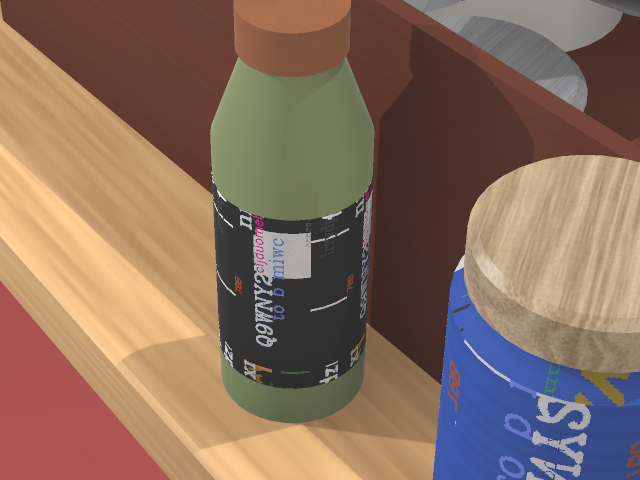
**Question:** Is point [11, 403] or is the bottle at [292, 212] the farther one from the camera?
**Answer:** Point [11, 403].

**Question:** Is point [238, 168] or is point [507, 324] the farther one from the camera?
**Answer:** Point [238, 168].

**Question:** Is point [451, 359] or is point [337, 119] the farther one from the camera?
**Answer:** Point [337, 119].

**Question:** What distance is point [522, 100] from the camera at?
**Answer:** 373 millimetres.

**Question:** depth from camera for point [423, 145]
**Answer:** 415 millimetres.

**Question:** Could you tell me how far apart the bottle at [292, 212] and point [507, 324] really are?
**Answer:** 110 millimetres.

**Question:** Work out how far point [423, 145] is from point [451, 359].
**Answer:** 108 millimetres.

